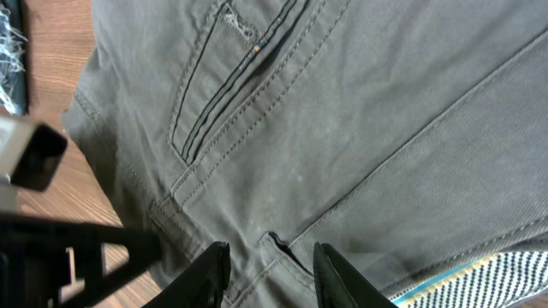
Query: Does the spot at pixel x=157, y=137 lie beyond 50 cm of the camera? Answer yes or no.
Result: No.
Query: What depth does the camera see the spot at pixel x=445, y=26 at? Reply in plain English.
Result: Roughly 10.6 cm from the viewpoint.
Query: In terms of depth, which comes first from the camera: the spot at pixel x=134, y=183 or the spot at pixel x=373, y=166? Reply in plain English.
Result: The closer one is the spot at pixel x=373, y=166.
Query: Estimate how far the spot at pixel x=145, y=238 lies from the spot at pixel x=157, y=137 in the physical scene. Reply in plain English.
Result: Just about 9.4 cm.
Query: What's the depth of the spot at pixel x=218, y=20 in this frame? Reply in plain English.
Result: 16.5 cm or so.
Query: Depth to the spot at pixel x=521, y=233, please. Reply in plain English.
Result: 10.1 cm or so.
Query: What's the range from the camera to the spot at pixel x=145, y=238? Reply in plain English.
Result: Depth: 14.1 cm.
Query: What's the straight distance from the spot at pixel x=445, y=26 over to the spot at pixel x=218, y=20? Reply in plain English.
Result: My estimate is 11.8 cm.
